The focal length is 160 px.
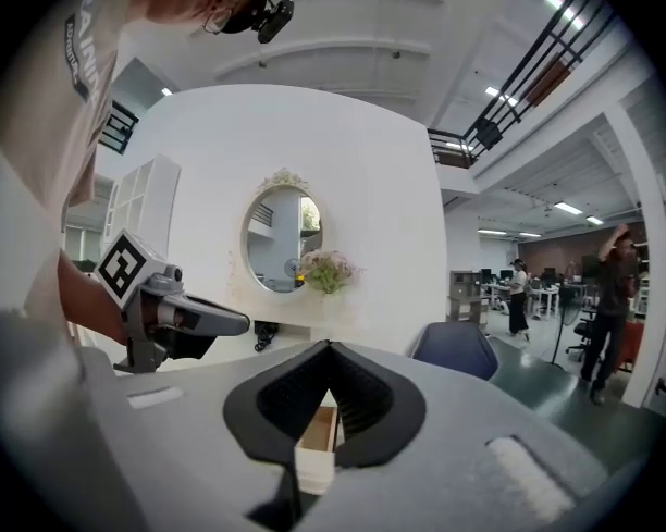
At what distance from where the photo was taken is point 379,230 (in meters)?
0.79

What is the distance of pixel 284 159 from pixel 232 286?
0.77 m

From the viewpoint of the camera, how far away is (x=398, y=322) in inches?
30.65

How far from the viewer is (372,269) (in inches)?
30.86

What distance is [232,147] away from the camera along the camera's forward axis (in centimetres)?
87.9

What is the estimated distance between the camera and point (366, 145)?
2.601 ft

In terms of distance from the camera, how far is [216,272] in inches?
34.18

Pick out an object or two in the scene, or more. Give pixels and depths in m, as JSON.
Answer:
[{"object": "bare white partition", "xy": [352, 151], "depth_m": 0.794}]

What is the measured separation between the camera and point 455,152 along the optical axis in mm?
2316

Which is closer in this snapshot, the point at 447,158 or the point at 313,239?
the point at 313,239

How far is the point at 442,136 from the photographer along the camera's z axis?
243.8cm

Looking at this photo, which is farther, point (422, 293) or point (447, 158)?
point (447, 158)

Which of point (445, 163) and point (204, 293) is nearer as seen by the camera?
point (204, 293)

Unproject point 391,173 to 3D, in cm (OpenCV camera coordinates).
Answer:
(31.2, -49.3, 78.7)

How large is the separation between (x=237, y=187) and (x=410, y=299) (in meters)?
1.17

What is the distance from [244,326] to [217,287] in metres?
0.90

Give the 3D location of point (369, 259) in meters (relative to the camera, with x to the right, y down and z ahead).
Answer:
(0.176, -0.031, 0.785)

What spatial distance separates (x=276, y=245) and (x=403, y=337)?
81.8 centimetres
